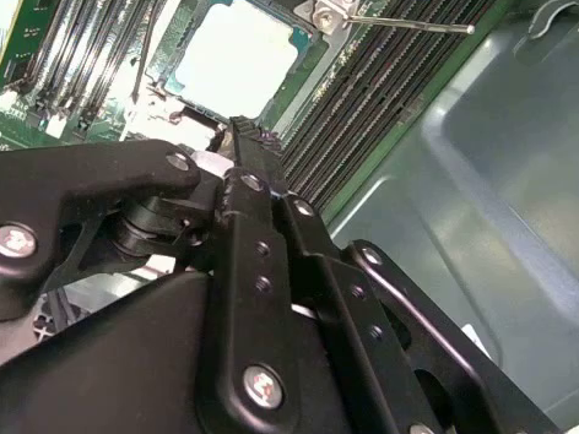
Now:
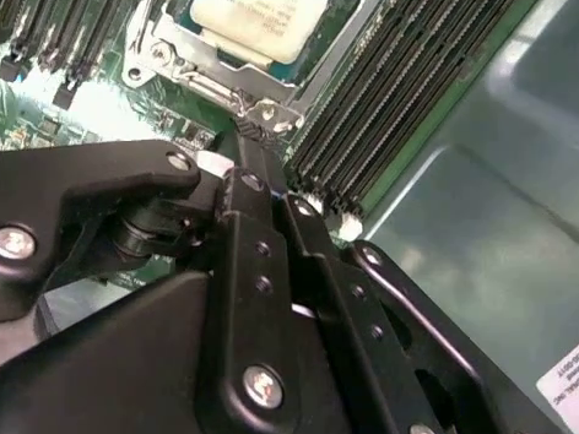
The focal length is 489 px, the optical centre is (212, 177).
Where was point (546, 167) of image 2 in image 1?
[447, 209]
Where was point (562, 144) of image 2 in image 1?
[459, 192]
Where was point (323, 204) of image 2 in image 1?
hidden
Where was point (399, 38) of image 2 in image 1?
[349, 90]
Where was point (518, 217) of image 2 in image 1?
[423, 246]
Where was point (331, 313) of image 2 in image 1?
on the gripper
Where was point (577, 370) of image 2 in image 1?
hidden
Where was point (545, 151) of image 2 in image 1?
[448, 196]
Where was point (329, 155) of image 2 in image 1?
[292, 179]
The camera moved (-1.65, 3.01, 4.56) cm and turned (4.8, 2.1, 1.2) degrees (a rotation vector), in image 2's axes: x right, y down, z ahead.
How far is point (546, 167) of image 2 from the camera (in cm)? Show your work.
Match in image 1: (447, 209)
Lens distortion: small
Corrected for the turn = (447, 209) rotated by (-4.8, -2.1, -1.2) degrees = (428, 245)
Disparity in x = 428 - 546 = -118 px
Pixels from centre = 428 - 212 = 216 px
Depth = (focal length * move right - pixels from centre * move ahead) / disparity = (489 * (-1.65) - 216 * 4.56) / (-118) = (-806.85 - 984.96) / (-118) = -1791.81 / (-118) = 15.2 cm
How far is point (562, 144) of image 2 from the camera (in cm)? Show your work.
Match in image 1: (459, 192)
Lens distortion: small
Corrected for the turn = (459, 192) rotated by (-4.8, -2.1, -1.2) degrees = (439, 228)
Disparity in x = 439 - 562 = -123 px
Pixels from centre = 439 - 212 = 227 px
Depth = (focal length * move right - pixels from centre * move ahead) / disparity = (489 * (-1.65) - 227 * 4.56) / (-123) = (-806.85 - 1035.12) / (-123) = -1841.97 / (-123) = 15.0 cm
